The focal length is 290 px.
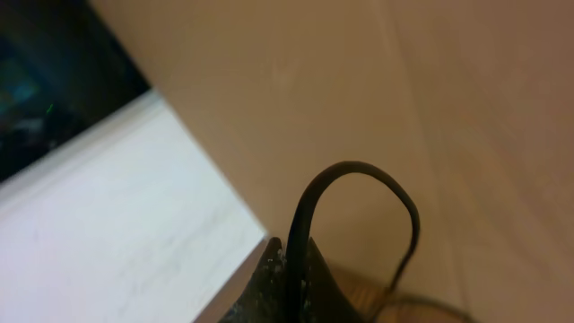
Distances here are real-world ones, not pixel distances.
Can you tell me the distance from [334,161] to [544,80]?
0.189 m

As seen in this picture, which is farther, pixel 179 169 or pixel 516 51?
pixel 179 169

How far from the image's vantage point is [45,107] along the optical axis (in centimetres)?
45.7

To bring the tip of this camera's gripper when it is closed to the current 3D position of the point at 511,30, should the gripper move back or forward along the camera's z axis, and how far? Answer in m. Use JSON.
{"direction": "forward", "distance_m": 0.042}

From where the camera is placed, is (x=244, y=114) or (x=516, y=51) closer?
(x=516, y=51)

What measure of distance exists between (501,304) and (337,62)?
314 millimetres

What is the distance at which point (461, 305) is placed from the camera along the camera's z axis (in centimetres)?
35.9

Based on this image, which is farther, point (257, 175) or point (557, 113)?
point (257, 175)

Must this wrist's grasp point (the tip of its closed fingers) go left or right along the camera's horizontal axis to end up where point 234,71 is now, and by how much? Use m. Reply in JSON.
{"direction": "left", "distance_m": 0.053}

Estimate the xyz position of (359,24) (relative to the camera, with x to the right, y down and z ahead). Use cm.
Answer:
(4.7, -8.6, 18.3)

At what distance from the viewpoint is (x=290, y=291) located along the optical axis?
63 millimetres

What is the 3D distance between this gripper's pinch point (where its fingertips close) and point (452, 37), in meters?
0.148

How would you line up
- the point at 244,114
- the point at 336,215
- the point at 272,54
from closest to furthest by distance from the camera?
1. the point at 272,54
2. the point at 244,114
3. the point at 336,215

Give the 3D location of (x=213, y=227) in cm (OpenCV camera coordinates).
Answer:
(-14.1, 13.3, 57.5)

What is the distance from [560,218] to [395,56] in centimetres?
15.8

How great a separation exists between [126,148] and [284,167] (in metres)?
0.264

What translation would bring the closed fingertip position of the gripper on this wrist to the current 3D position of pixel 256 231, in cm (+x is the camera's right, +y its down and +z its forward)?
(-6.1, 12.2, 55.2)

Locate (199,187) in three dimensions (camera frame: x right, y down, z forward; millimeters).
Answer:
(-161, 52, 552)

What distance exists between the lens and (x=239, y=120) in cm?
38.1

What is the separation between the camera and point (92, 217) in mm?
438

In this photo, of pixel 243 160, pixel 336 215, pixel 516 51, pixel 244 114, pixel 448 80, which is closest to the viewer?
pixel 516 51

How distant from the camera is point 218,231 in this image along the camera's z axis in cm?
58.3

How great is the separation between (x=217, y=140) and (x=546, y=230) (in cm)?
40.5

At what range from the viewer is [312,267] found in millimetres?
72

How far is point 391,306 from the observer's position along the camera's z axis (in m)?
0.415

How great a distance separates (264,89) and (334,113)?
0.271 ft

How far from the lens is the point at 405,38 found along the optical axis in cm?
17.1
